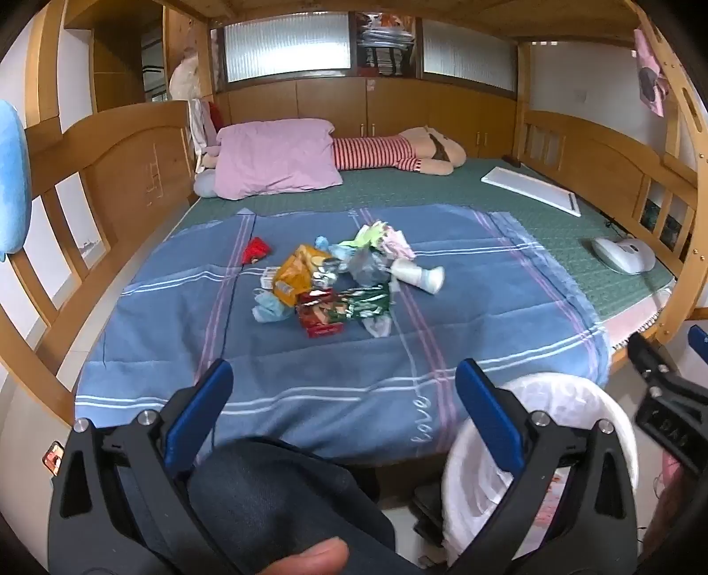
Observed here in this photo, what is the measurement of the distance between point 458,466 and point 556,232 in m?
0.83

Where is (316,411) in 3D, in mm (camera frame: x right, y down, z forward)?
(-33, 159, 313)

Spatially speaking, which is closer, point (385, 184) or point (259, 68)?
point (385, 184)

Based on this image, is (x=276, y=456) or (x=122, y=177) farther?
(x=122, y=177)

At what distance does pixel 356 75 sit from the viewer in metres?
1.21

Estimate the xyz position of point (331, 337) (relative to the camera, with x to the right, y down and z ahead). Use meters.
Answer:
(-0.018, 0.081, 0.416)

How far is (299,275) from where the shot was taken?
1.434 ft

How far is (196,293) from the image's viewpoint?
0.50 m

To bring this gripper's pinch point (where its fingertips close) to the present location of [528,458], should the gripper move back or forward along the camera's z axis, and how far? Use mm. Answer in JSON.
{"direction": "back", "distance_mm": 80}

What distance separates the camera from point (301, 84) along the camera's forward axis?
1.18m

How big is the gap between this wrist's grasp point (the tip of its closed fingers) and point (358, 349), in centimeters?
27.1

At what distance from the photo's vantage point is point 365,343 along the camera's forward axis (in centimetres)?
40.4

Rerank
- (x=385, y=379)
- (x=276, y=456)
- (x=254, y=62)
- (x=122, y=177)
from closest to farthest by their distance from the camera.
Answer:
(x=276, y=456) → (x=385, y=379) → (x=122, y=177) → (x=254, y=62)

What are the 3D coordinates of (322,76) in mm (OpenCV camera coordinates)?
(-114, -1160, 1188)

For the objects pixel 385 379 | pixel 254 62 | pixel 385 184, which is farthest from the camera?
pixel 254 62

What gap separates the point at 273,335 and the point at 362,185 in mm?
746

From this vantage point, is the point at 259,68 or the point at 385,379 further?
the point at 259,68

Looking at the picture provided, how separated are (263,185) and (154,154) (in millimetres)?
438

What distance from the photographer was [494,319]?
42.5 cm

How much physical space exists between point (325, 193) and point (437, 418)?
2.657 ft

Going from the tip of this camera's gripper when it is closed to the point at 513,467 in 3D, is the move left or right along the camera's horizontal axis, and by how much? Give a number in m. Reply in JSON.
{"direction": "right", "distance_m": 0.050}

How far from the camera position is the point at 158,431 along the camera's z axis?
0.199ft

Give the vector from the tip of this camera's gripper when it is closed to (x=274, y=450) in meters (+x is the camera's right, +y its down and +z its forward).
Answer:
(-0.062, 0.115, 0.078)

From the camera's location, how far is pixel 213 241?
67.1 cm

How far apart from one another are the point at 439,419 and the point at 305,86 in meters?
1.57

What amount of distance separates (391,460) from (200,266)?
1.814ft

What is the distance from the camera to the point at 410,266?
478 millimetres
